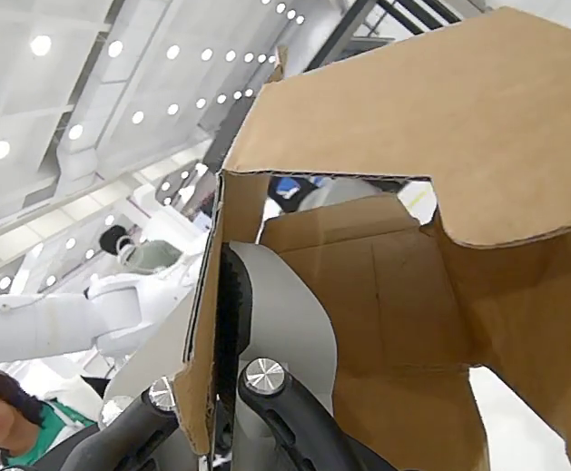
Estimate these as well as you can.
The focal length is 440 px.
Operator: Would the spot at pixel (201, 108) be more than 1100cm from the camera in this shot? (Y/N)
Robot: N
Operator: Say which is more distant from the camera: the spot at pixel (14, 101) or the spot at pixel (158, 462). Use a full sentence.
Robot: Out of the spot at pixel (14, 101) and the spot at pixel (158, 462), the one further from the camera is the spot at pixel (14, 101).
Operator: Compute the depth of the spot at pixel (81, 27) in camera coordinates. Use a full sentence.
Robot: In camera coordinates, the spot at pixel (81, 27) has a depth of 416cm.
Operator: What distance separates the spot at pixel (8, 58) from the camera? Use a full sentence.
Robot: From the lens, the spot at pixel (8, 58) is about 366cm away.
